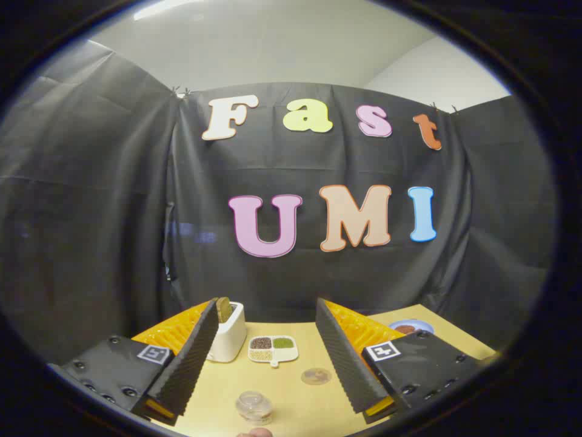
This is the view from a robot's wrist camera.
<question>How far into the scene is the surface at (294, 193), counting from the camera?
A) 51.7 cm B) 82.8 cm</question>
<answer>B</answer>
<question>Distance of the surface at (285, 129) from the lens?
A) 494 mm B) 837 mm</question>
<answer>B</answer>
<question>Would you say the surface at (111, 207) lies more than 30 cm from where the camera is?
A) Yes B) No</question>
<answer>A</answer>
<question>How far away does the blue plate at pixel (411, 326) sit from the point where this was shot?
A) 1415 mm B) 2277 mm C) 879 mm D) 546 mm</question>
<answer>D</answer>
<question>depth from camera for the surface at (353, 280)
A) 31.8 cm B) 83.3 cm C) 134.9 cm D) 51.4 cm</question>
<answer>B</answer>
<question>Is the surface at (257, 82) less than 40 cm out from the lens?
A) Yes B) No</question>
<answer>B</answer>
